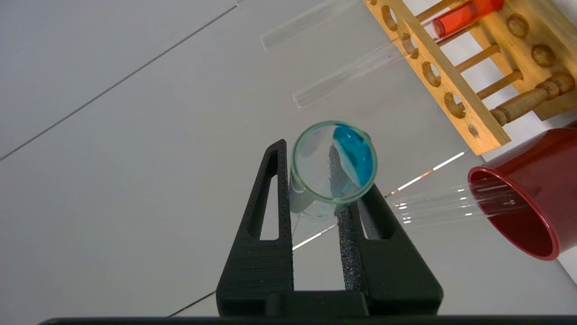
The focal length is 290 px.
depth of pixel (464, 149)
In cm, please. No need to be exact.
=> 41 centimeters.
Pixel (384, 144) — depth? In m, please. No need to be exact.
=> 0.43 meters.
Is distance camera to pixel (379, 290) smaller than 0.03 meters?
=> No.
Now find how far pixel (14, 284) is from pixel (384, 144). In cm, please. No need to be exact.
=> 65 centimeters.
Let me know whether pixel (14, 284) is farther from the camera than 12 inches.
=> Yes.
